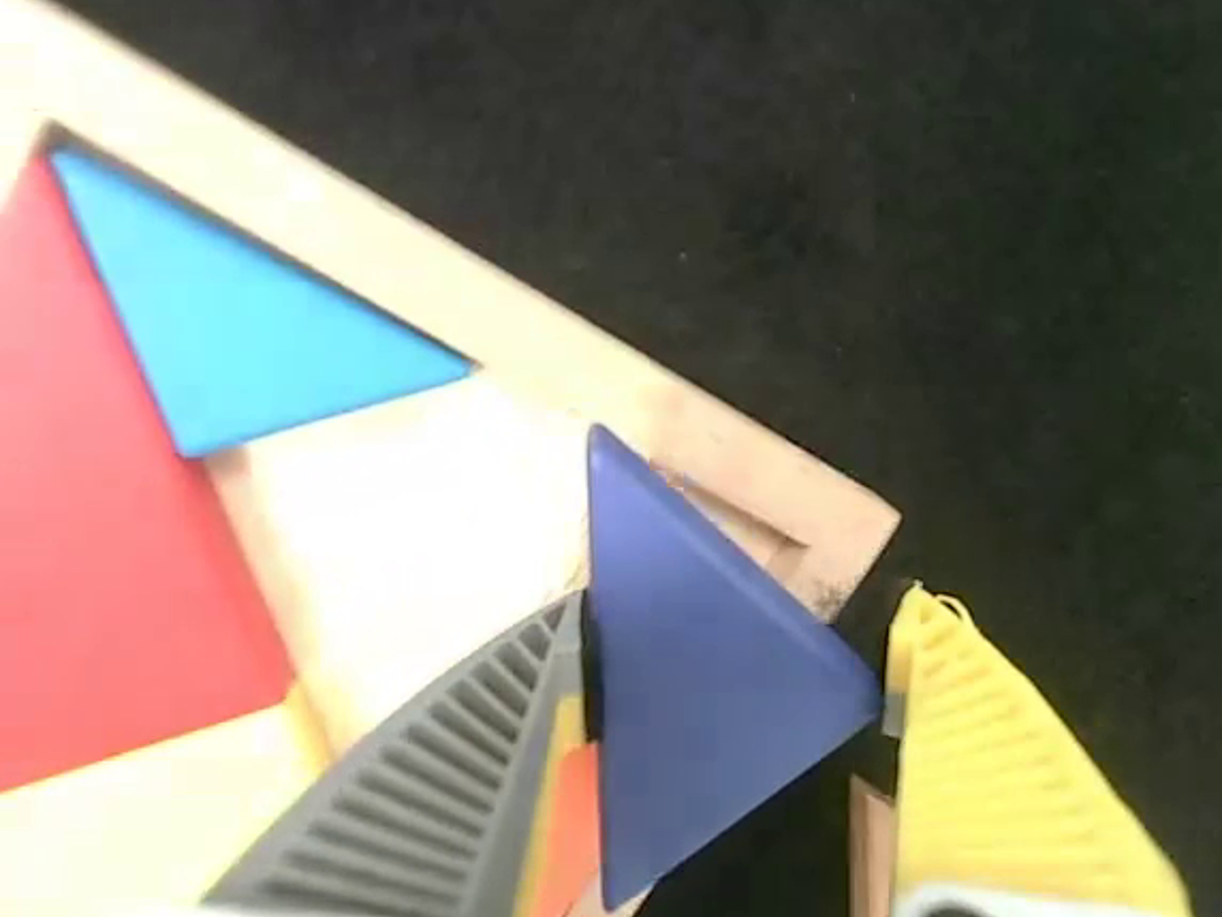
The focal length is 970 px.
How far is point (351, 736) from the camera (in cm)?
14.1
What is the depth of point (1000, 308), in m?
0.14
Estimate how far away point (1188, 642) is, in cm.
17.3
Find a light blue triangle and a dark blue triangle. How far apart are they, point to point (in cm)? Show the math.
Light blue triangle: at (236, 315), depth ≈ 11.9 cm
Dark blue triangle: at (703, 680), depth ≈ 12.0 cm
Gap across the image ≈ 7.3 cm
Depth gap = 12.0 - 11.9 = 0.1 cm
Straight-line distance = √(gap across the image² + depth gap²) = √(7.3² + 0.1²) = 7.3 cm
